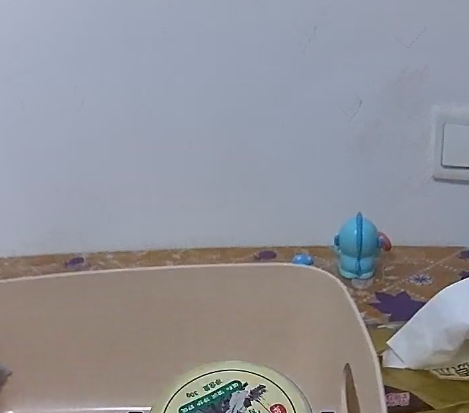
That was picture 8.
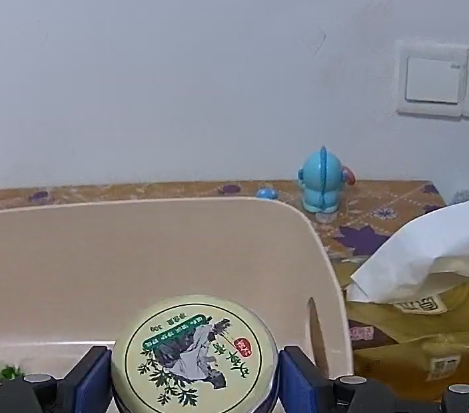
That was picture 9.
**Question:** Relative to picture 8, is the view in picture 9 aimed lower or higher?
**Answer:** lower

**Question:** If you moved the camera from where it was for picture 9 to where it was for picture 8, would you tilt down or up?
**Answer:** up

